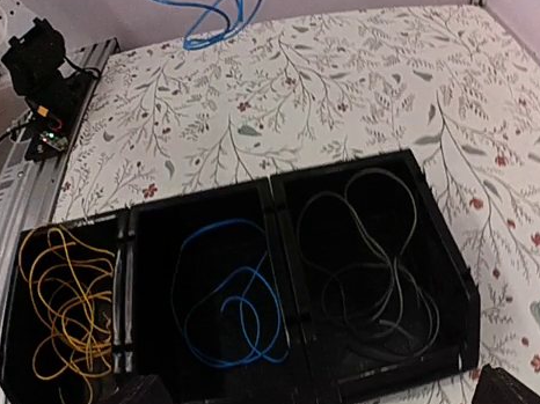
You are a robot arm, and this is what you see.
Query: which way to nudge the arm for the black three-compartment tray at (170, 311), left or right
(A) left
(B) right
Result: (A) left
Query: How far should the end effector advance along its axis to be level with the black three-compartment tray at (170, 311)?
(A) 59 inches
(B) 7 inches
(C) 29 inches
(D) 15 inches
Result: (B) 7 inches
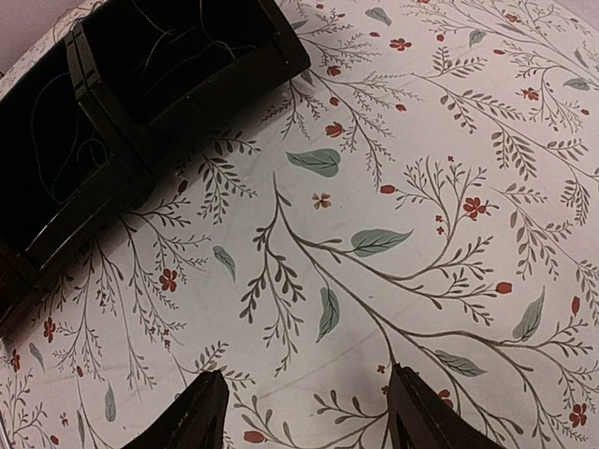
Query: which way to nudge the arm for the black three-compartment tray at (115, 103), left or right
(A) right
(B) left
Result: (B) left
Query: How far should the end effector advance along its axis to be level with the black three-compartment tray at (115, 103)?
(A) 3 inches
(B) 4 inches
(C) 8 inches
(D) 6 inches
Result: (B) 4 inches
